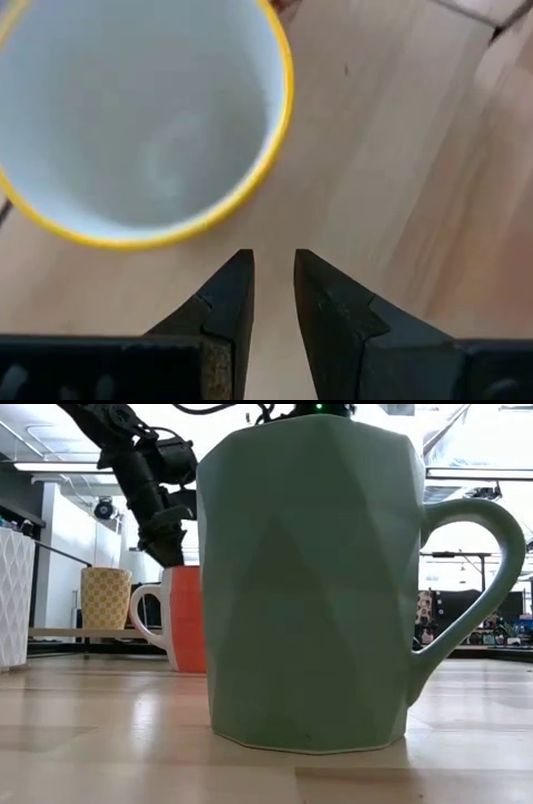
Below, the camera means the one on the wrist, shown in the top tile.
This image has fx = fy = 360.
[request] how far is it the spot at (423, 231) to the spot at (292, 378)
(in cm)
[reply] 12.6
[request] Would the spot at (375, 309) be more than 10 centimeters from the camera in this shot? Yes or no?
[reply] No.
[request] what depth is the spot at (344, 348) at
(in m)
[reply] 0.068
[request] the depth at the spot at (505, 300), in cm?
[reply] 23.4
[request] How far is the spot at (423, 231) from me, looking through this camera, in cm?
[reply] 23.9
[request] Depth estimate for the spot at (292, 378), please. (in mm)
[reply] 182
